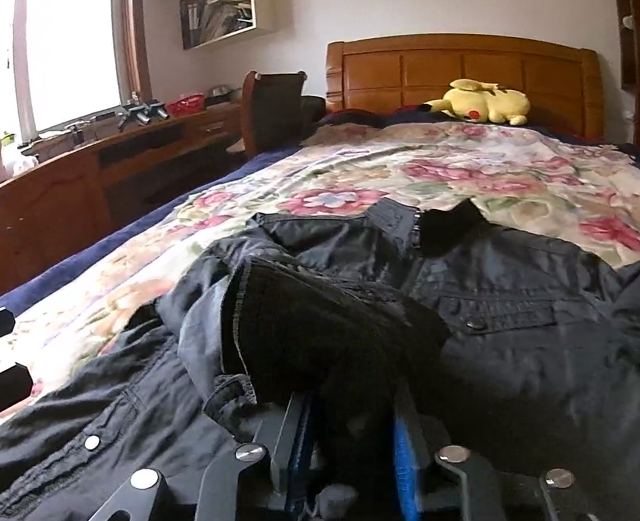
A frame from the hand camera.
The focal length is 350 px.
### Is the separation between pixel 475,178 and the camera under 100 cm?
Yes.

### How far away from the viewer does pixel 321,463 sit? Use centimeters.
The depth is 10.3 cm.

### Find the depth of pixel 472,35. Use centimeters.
Roughly 136.0 cm from the viewpoint.

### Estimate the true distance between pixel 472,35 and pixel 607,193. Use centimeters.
Around 123.6 cm, point to point.

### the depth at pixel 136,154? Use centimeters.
I'd say 126.5 cm.

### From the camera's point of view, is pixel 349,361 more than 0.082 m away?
Yes.

